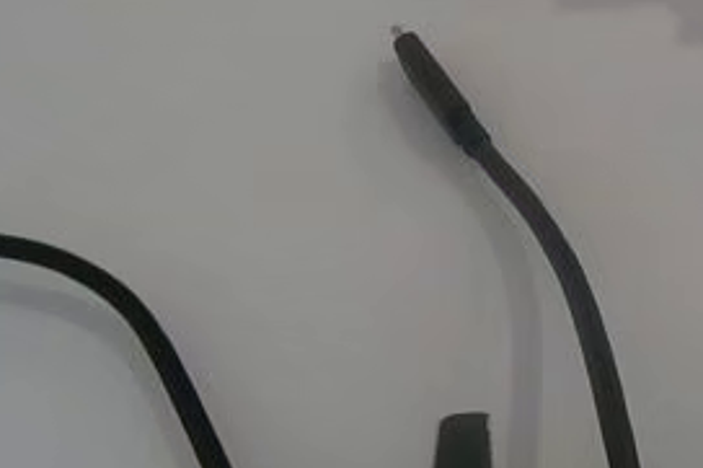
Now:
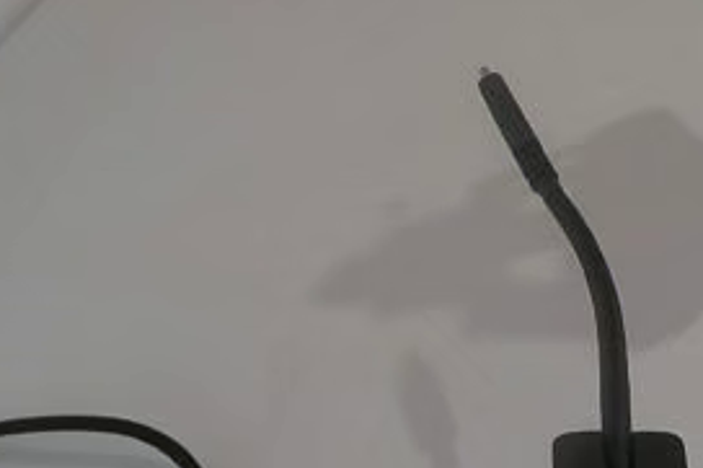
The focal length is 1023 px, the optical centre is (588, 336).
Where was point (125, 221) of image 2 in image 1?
out of view
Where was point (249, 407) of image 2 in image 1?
[226, 234]
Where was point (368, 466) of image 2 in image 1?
[400, 328]
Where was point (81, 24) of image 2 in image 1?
out of view
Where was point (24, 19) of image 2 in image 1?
out of view
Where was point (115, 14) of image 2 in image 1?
out of view
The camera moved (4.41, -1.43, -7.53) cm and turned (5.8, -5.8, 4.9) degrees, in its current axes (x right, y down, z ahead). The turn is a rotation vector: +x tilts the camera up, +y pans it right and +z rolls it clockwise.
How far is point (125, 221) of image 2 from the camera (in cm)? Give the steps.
Same point in image 1: out of view, so can't triangulate
Estimated depth ≈ 36.3 cm
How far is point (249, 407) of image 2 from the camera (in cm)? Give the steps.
Same point in image 1: (226, 234)
Lens distortion: small
Without the rotation = (226, 234) rotated by (-5.8, 5.8, -4.9) degrees = (337, 365)
Parallax in x = 337 - 249 = 88 px
Pixels from centre = 337 - 588 = -251 px
Depth = (focal length × move right - pixels from centre × move ahead) / parallax = (1023 × 4.41 - (-251) × (-7.53)) / 88 = (4511.43 - 1890.03) / 88 = 2621.4 / 88 = 29.8 cm
